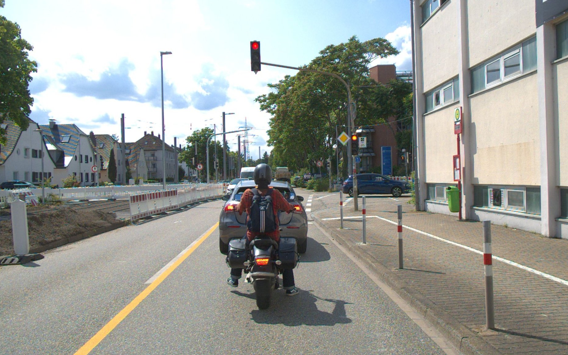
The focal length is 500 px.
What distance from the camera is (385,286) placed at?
7.08m

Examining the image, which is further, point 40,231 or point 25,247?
point 40,231

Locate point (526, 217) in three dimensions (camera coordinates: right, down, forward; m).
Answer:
(5.68, 0.89, 11.56)

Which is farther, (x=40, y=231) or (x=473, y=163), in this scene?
(x=473, y=163)

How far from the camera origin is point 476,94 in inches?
556

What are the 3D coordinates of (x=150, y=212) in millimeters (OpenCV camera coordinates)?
(-5665, 1417, 21099)

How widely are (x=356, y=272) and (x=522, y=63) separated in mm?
7010

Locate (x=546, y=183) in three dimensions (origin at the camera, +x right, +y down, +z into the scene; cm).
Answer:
(553, 11, 1039)

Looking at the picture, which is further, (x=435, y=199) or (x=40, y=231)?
(x=435, y=199)

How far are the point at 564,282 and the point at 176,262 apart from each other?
20.0 ft

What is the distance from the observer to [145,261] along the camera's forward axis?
366 inches

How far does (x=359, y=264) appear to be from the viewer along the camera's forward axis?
887 cm

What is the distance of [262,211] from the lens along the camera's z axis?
5.77m

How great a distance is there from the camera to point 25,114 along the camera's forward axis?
2893cm

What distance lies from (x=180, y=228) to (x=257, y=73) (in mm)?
7131

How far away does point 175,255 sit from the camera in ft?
31.8

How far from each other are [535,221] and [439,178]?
20.2ft

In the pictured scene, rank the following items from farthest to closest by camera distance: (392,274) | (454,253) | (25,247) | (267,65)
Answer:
(267,65)
(25,247)
(454,253)
(392,274)

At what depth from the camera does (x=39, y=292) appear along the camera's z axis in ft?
22.8

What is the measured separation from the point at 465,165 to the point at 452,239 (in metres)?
4.59

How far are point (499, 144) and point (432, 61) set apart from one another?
582 centimetres

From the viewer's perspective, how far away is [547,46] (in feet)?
33.8

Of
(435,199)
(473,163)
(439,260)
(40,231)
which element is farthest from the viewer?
(435,199)
